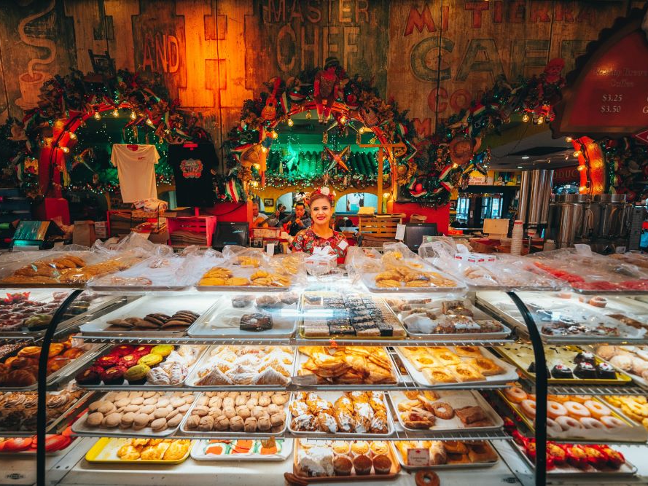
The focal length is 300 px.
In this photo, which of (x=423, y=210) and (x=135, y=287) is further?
(x=423, y=210)

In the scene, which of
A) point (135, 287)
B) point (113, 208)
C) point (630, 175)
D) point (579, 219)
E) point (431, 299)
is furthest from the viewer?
point (113, 208)

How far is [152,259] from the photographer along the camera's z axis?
2576mm

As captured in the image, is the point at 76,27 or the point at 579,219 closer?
the point at 579,219

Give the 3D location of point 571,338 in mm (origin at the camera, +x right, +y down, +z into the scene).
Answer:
(1581, 611, 1941)

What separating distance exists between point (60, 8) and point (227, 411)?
8093 mm

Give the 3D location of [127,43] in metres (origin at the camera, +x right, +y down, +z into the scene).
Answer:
(-3.86, -3.91, 5.82)

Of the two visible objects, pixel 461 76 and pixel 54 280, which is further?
pixel 461 76

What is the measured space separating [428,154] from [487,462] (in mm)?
5335

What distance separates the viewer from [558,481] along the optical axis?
205 centimetres

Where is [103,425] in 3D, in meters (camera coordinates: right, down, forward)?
(-1.54, 1.28, 2.07)

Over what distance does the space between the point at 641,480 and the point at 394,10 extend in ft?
23.5

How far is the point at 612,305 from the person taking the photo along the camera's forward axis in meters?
2.48

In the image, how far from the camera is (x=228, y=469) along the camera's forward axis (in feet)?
6.87

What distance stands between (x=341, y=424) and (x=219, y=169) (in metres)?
5.42

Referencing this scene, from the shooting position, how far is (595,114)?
17.8 ft

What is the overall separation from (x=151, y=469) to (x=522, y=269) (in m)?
3.11

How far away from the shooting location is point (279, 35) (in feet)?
19.1

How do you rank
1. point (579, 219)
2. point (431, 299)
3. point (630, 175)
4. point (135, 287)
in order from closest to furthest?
point (135, 287) < point (431, 299) < point (579, 219) < point (630, 175)

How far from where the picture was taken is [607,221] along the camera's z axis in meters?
4.29

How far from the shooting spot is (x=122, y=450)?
215cm

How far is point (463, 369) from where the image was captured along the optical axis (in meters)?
2.21

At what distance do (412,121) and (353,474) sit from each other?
5.94 metres
